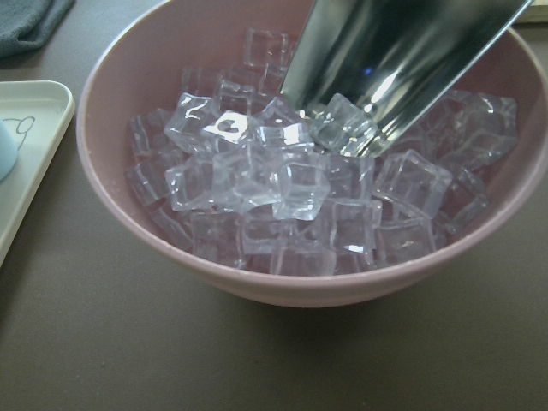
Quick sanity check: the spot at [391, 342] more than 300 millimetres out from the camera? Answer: nope
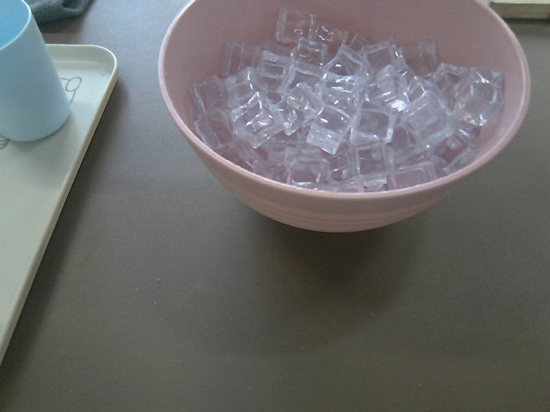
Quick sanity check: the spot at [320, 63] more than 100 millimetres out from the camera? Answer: yep
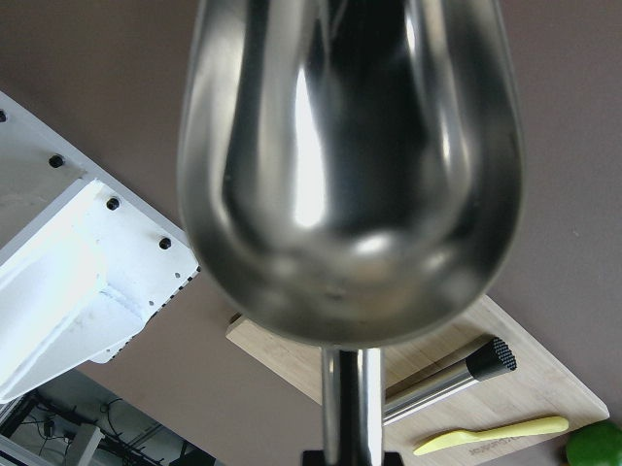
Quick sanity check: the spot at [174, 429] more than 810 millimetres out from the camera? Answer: nope
